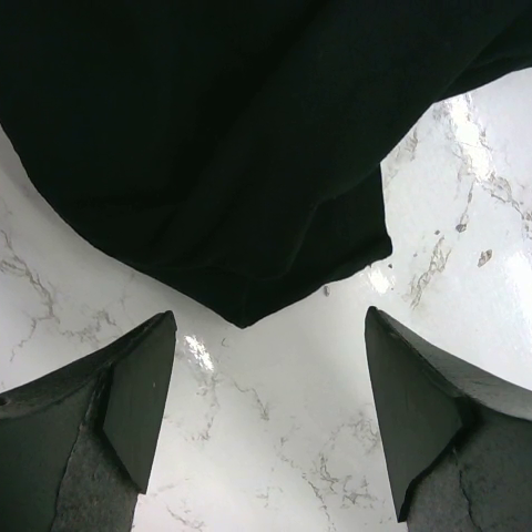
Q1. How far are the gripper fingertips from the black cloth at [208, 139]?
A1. 7.7 cm

